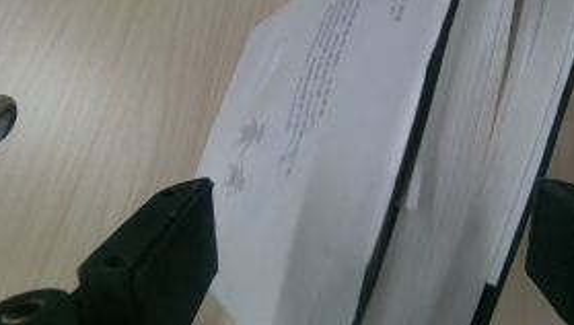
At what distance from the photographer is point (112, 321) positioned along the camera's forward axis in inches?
2.80

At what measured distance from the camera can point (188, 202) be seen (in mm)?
93

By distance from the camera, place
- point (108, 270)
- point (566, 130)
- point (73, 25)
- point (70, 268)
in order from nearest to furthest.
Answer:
point (108, 270), point (566, 130), point (70, 268), point (73, 25)

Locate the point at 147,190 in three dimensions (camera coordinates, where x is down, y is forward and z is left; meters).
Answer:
(0.021, 0.336, 0.101)

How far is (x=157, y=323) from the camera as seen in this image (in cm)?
7.6

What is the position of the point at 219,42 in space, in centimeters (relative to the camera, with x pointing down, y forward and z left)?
(-9.5, 36.3, 5.3)

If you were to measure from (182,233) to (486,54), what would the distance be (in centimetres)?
7.9

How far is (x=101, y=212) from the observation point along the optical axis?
341 millimetres

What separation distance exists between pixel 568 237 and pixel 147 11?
0.39 m

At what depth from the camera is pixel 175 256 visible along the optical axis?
8.4cm

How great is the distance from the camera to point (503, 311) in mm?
238

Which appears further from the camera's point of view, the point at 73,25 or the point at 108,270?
the point at 73,25

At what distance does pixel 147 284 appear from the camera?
73 mm

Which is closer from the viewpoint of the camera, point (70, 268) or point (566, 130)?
point (566, 130)

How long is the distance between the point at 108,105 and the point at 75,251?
0.383 feet

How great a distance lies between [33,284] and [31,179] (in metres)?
0.08

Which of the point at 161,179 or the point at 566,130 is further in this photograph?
the point at 161,179

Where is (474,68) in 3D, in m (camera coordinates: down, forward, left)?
(-0.022, 0.102, -0.044)

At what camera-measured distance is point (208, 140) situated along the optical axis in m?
0.33

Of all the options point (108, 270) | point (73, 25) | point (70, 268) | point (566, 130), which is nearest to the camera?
point (108, 270)

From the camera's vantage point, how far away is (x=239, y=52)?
35.4 centimetres

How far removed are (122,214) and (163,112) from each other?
3.28 inches
